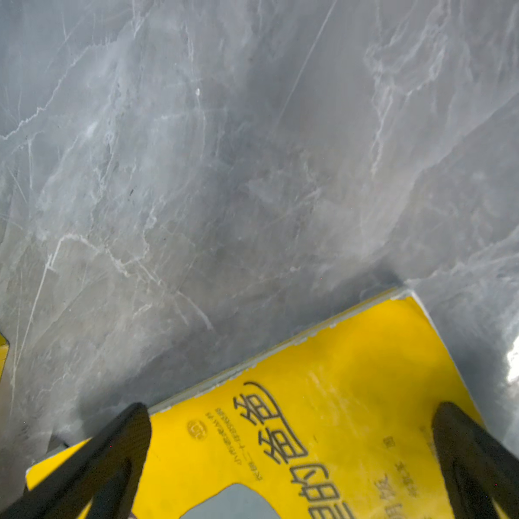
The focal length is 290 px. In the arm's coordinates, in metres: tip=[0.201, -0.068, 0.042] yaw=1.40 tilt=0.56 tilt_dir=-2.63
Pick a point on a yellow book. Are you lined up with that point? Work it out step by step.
Yellow book: at (333, 382)
Where the gripper would land: (300, 396)
Gap right in the picture ≈ 0.012 m
Gap up in the picture ≈ 0.006 m
Picture right, in the arm's axes = (cos(yaw), sin(yaw)) = (cos(1.40), sin(1.40)) = (0.170, 0.985)
Picture up, in the arm's axes = (-sin(yaw), cos(yaw)) = (-0.985, 0.170)
Move = gap right × picture right + gap up × picture up = 0.012 × (0.170, 0.985) + 0.006 × (-0.985, 0.170) = (-0.004, 0.013) m
Goal = tip + move = (0.201, -0.068) + (-0.004, 0.013) = (0.197, -0.055) m
Length of the move = √((-0.004)² + 0.013²) = 0.014 m
Lined up (within 0.02 m)? 0.014 < 0.02, so yes
